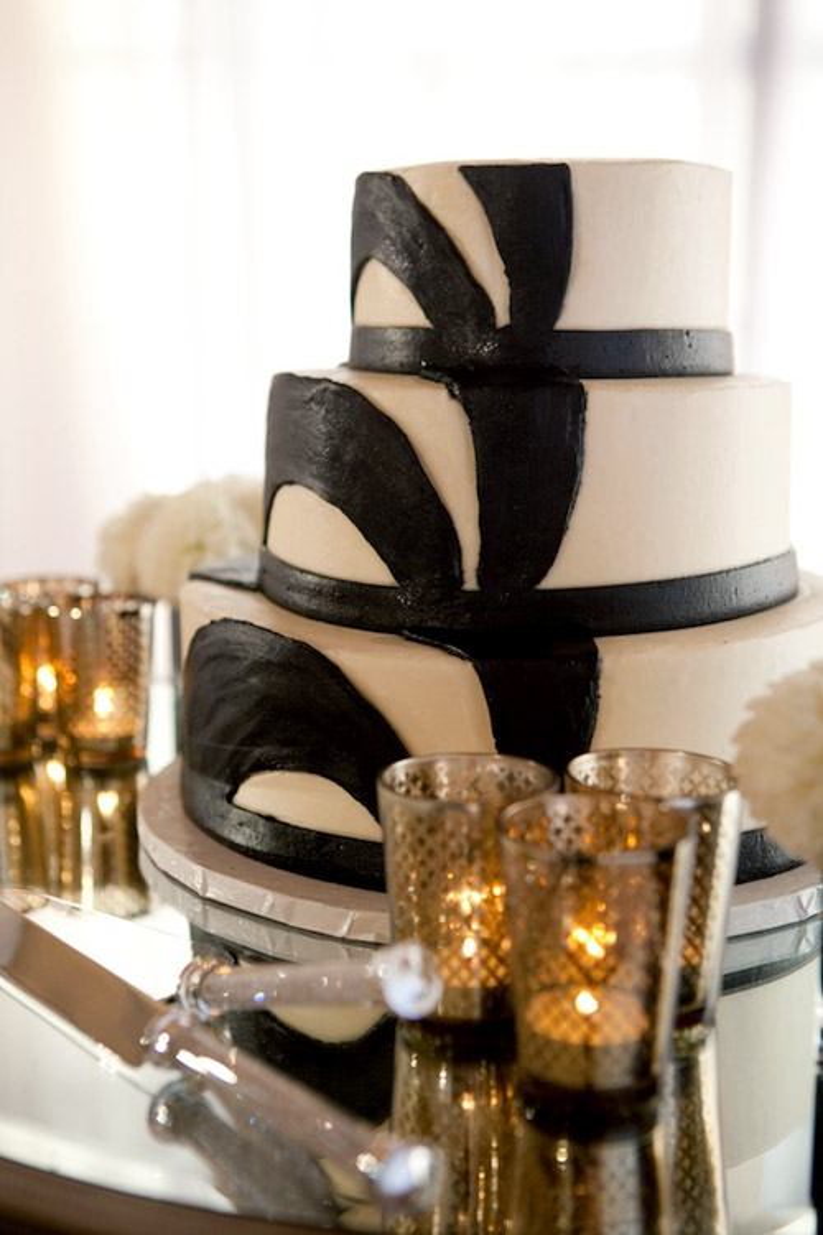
* **the middle cake tier at (527, 501) observed depth:** 98.3 cm.
* **measured depth of the cake server at (316, 982):** 82.8 cm.
* **shallower of the black band around cake tier at (537, 603) and the lit candle at (586, 1038):** The lit candle.
* **point-to-point distance the cake server at (316, 982)–the lit candle at (586, 1038):** 11.0 cm.
* **front-most of point (40, 707), the glass handle utensil at (300, 1112):** The glass handle utensil at (300, 1112).
* **greater camera distance (the gold mercury glass votive holder at (593, 946), point (776, 509)):** Point (776, 509).
* **deeper of point (450, 532) and point (535, 1031):** Point (450, 532).
